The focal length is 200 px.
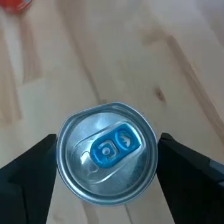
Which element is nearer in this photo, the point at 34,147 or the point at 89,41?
the point at 34,147

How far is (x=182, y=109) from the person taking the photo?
0.236 metres

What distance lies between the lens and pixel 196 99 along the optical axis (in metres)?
0.238

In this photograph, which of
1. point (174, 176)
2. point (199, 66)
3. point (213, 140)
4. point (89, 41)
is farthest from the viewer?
point (89, 41)

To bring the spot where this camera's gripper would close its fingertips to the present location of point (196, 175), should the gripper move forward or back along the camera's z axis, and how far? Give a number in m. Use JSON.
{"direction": "back", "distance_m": 0.031}

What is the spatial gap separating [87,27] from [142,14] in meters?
0.076

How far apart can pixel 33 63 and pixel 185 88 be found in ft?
0.650

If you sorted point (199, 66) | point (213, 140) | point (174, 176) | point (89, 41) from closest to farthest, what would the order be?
point (174, 176), point (213, 140), point (199, 66), point (89, 41)

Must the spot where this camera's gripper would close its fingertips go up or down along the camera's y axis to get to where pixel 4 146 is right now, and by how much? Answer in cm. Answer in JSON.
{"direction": "down", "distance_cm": 2.6}

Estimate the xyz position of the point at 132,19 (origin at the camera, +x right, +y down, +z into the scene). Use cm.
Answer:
(2.7, -12.4, 27.2)

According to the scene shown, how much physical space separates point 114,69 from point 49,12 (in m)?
0.138

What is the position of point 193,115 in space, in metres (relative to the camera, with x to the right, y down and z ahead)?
(0.090, 0.004, 0.233)

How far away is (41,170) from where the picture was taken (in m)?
0.070

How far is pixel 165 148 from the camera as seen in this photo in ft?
0.334

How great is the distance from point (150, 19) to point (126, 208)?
23.3 centimetres

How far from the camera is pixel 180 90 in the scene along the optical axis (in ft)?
0.793

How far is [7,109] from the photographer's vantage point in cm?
25.4

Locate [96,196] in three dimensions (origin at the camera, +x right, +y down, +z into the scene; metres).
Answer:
(-0.007, 0.039, 0.092)

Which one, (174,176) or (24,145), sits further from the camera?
(24,145)

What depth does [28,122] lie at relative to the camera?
247mm

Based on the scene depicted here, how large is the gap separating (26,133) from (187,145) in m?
0.189

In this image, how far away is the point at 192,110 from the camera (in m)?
0.235

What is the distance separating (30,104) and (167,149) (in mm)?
205

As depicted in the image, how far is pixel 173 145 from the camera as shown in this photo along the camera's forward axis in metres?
0.097

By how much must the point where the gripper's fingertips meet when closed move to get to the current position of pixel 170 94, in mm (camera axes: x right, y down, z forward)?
(68, -39, 132)

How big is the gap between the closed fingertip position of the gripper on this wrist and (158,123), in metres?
0.135
